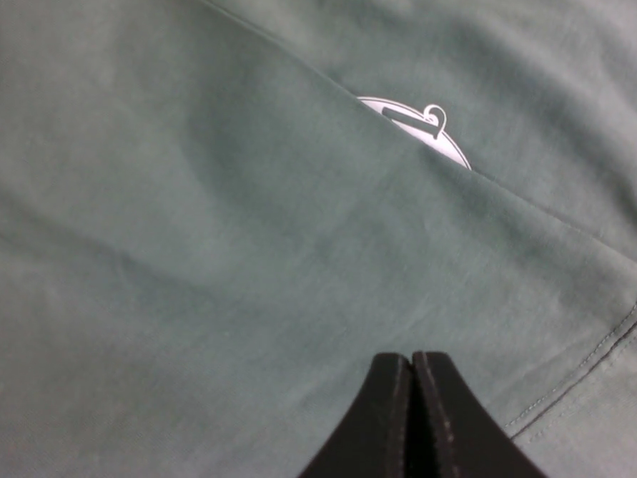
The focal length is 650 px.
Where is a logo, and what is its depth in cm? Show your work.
Position in the image: (422, 124)
Opposite edges: (413, 135), (432, 104)
Apparent size = √((432 - 413)² + (135 - 104)²) = 36 px
Physical size ≈ 1.3 cm
Distance from the camera = focal length × physical size / apparent size = 650 × 1.3 / 36 = 23.5 cm
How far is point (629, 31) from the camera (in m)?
0.244
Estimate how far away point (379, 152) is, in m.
0.224
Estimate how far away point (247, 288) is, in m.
0.212
